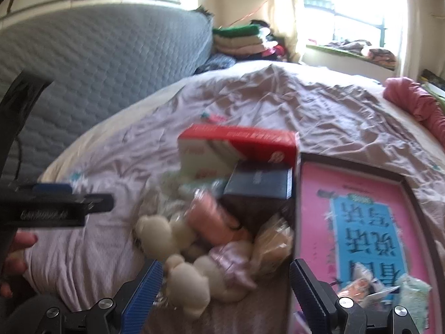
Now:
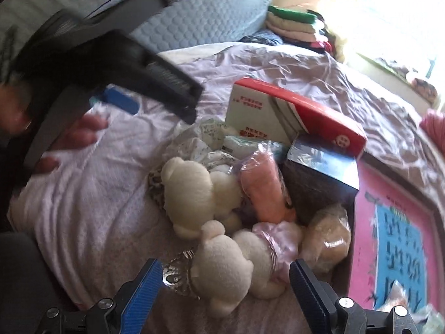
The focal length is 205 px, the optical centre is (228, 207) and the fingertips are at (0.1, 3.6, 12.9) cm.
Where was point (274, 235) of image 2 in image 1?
[223, 254]
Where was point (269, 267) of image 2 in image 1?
[221, 278]
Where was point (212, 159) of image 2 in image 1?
[169, 210]
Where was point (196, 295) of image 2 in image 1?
[174, 306]
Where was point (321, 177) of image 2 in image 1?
[255, 199]
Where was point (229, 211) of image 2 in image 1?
[191, 243]
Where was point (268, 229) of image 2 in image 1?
[219, 251]
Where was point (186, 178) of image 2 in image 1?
[152, 229]
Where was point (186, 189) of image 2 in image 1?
[154, 237]
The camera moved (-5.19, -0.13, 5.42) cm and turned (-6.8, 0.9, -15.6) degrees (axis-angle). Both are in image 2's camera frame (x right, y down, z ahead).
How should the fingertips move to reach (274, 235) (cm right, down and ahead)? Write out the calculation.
Same point in image 1: (223, 254)
Lens distortion: small
Corrected for the turn = (223, 254) rotated by (6.8, -0.9, 15.6) degrees = (211, 226)
Parallax in x = 211 - 274 = -63 px
Pixels from centre = 211 - 228 = -17 px
Depth = (focal length · move right - pixels from centre · move ahead) / parallax = (205 · (-5.19) - (-17) · 5.42) / (-63) = (-1063.95 - (-92.14)) / (-63) = -971.81 / (-63) = 15.4 cm
Right of the camera ≈ 3.6 cm
Down from the camera ≈ 2.2 cm
Offset = (right, down, depth) - fingertips = (3.6, 2.2, 15.4) - (0.1, 3.6, 12.9) = (3.5, -1.4, 2.5) cm
Is that point where the fingertips would close? no
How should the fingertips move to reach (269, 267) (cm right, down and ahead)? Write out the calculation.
Same point in image 1: (221, 278)
Lens distortion: small
Corrected for the turn = (221, 278) rotated by (6.8, -0.9, 15.6) degrees = (203, 247)
Parallax in x = 203 - 269 = -66 px
Pixels from centre = 203 - 228 = -25 px
Depth = (focal length · move right - pixels from centre · move ahead) / parallax = (205 · (-5.19) - (-25) · 5.42) / (-66) = (-1063.95 - (-135.5)) / (-66) = -928.45 / (-66) = 14.1 cm
Right of the camera ≈ 3.0 cm
Down from the camera ≈ 4.3 cm
Offset = (right, down, depth) - fingertips = (3.0, 4.3, 14.1) - (0.1, 3.6, 12.9) = (2.9, 0.7, 1.2) cm
Is that point where the fingertips would close? maybe
